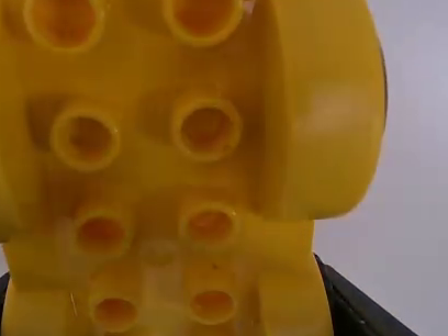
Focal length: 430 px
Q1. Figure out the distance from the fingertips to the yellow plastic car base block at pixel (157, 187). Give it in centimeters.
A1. Approximately 3.9 centimeters.

